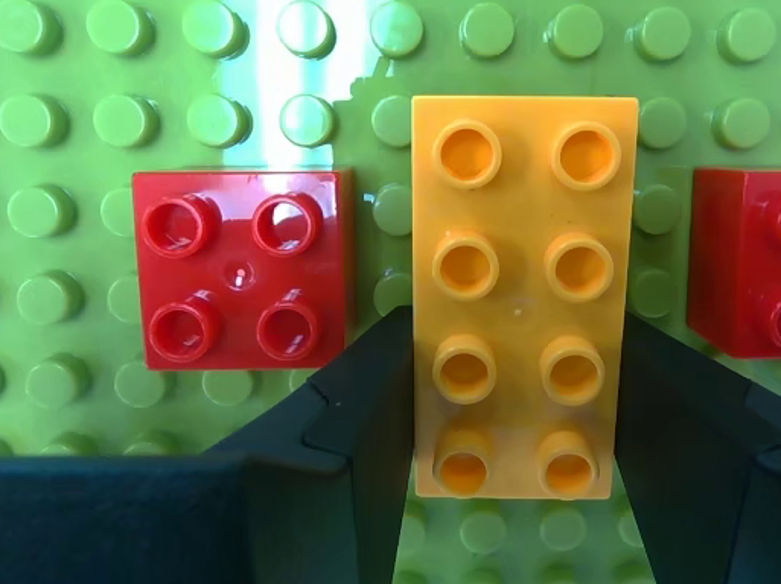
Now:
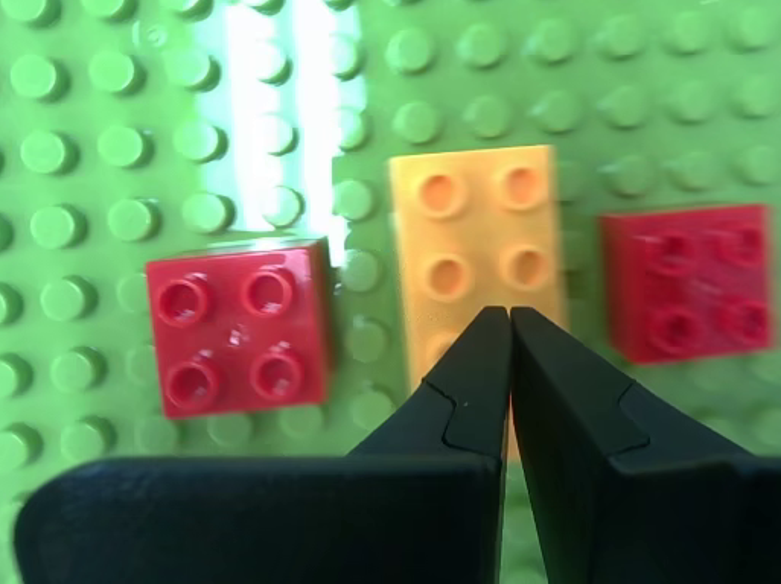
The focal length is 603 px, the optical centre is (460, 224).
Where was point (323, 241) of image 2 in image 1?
[355, 169]
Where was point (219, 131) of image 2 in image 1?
[238, 19]
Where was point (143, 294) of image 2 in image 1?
[130, 213]
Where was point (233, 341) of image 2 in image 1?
[237, 282]
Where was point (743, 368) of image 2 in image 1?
out of view
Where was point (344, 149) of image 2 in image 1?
[391, 57]
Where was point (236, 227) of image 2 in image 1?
[251, 141]
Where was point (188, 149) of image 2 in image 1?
[197, 38]
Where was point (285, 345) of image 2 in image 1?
[300, 294]
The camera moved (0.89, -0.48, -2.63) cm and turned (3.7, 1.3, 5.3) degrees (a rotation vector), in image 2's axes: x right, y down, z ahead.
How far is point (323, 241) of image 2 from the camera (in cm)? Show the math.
Same point in image 1: (355, 169)
Lens distortion: small
Without the rotation = (355, 169) rotated by (-3.7, -1.3, -5.3) degrees = (338, 218)
Parallax in y = 218 - 241 = -23 px
Pixels from centre = 218 - 224 = -6 px
Depth = (focal length * move down - pixels from centre * move ahead) / parallax = (603 * (-0.48) - (-6) * (-2.63)) / (-23) = (-289.44 - 15.78) / (-23) = -305.22 / (-23) = 13.3 cm
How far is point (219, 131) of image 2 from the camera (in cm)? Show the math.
Same point in image 1: (238, 19)
Lens distortion: small
Without the rotation = (238, 19) rotated by (-3.7, -1.3, -5.3) degrees = (211, 82)
Parallax in y = 82 - 131 = -49 px
Pixels from centre = 82 - 224 = -142 px
Depth = (focal length * move down - pixels from centre * move ahead) / parallax = (603 * (-0.48) - (-142) * (-2.63)) / (-49) = (-289.44 - 373.46) / (-49) = -662.9 / (-49) = 13.5 cm
